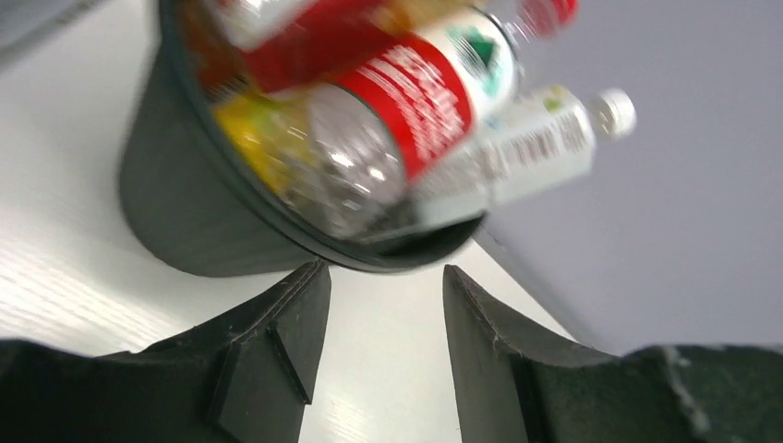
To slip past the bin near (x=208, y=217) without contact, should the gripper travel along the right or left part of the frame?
right

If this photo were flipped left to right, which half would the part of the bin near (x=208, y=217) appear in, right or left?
right

